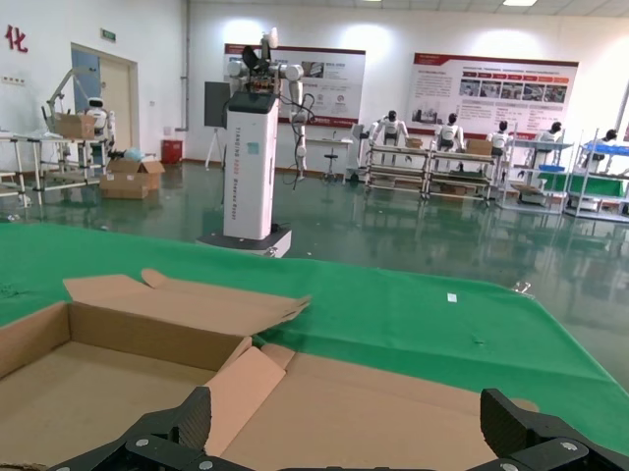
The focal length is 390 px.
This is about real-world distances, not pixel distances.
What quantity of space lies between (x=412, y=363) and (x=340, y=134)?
21.107 ft

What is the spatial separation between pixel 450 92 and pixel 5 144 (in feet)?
20.406

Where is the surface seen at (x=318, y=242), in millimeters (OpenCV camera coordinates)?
(22, 48, 3632)

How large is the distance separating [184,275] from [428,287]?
46.3cm

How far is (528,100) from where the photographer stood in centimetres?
602.1

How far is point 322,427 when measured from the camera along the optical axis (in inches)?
14.44

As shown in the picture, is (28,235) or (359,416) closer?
(359,416)

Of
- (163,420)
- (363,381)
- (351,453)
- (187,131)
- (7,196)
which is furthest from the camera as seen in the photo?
(187,131)

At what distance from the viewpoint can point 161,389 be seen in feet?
1.363

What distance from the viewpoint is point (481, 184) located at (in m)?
5.749

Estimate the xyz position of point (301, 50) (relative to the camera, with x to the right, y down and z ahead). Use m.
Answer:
(-0.256, -3.127, 6.387)

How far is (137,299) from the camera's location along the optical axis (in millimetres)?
572

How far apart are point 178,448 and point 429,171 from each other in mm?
6096

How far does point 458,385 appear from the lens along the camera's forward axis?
0.454 meters

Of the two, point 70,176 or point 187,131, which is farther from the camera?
point 187,131

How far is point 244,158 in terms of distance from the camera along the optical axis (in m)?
2.500

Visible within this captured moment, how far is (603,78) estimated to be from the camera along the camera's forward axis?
18.815 ft

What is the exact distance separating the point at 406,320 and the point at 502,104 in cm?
658.0

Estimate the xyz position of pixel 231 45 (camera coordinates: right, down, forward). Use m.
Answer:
(-1.474, -3.333, 6.623)

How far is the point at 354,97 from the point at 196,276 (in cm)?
627.2

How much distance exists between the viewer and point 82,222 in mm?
3703

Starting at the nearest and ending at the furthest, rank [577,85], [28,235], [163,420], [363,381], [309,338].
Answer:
[163,420] < [363,381] < [309,338] < [28,235] < [577,85]

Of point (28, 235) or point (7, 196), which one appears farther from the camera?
point (7, 196)
